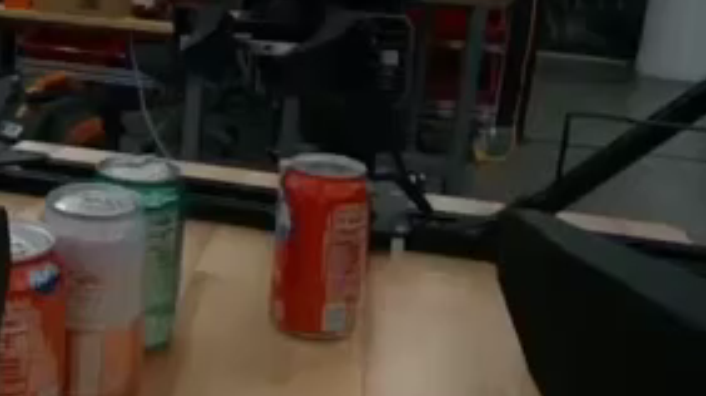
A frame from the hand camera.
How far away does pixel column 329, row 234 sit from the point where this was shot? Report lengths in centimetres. 56.8 centimetres.
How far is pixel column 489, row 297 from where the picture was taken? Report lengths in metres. 0.718 metres.
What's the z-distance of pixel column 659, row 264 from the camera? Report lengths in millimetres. 97 millimetres.
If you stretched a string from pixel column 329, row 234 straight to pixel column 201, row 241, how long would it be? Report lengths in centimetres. 21.6 centimetres.
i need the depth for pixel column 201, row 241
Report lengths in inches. 29.3 inches.
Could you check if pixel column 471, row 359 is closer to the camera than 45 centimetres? Nope.
